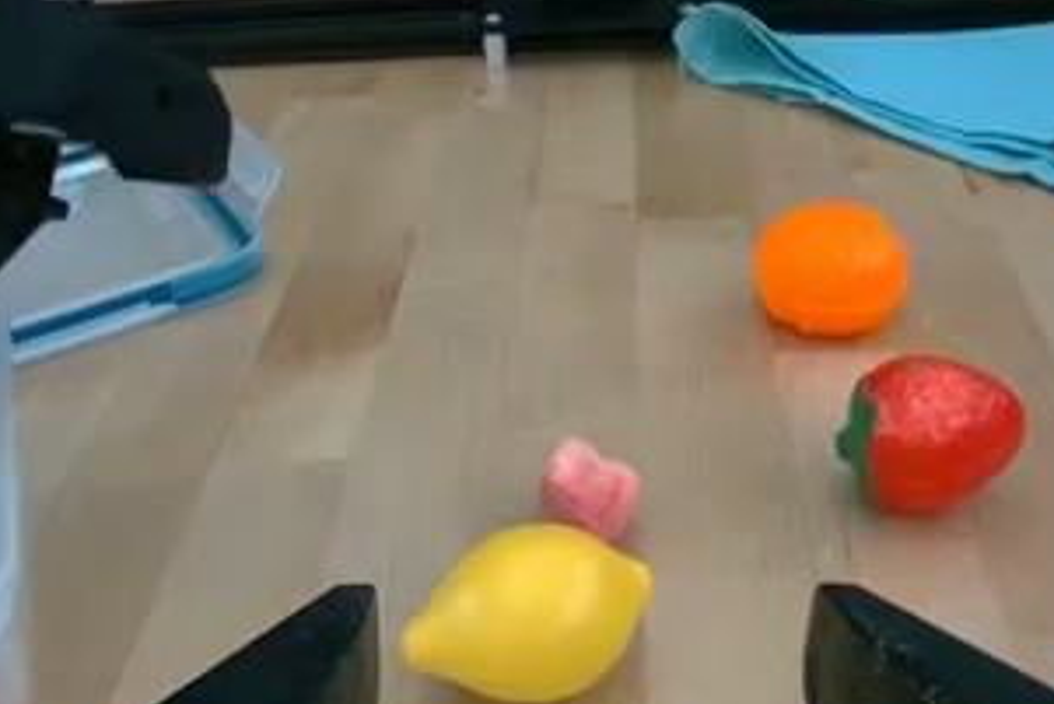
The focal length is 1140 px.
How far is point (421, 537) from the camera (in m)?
0.338
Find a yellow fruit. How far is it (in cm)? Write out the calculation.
Location: (523, 632)
Edge pixels: (448, 574), (617, 659)
Size in the image = √((617 − 448)² + (659 − 574)²) = 189 px
Actual size ≈ 4.5 cm
Depth = focal length × actual size ÷ size in the image = 1140 × 4.5 ÷ 189 = 27.1 cm
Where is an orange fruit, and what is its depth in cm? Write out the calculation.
Location: (824, 253)
Edge pixels: (754, 269), (905, 269)
Size in the image = 905 − 754 = 151 px
Actual size ≈ 5.1 cm
Depth = focal length × actual size ÷ size in the image = 1140 × 5.1 ÷ 151 = 38.5 cm
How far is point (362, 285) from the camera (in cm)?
45.7
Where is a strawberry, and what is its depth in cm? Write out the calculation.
Location: (933, 432)
Edge pixels: (862, 494), (983, 373)
Size in the image = √((983 − 862)² + (494 − 373)²) = 171 px
Actual size ≈ 4.6 cm
Depth = focal length × actual size ÷ size in the image = 1140 × 4.6 ÷ 171 = 30.7 cm
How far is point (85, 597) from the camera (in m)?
0.329
